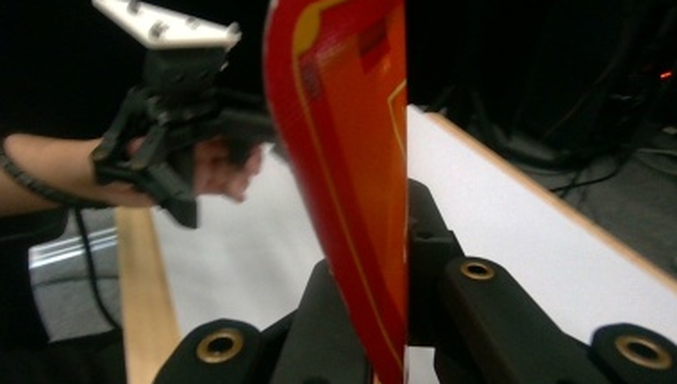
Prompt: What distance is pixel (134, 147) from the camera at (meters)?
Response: Around 0.272 m.

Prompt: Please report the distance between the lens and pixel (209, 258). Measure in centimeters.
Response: Around 46.7 cm.

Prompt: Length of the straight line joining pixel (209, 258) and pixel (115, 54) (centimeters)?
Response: Around 78.2 cm.

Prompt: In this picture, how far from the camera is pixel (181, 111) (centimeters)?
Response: Around 27.0 cm.

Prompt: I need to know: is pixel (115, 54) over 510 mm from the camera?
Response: Yep.

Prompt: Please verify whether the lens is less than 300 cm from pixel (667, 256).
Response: Yep.

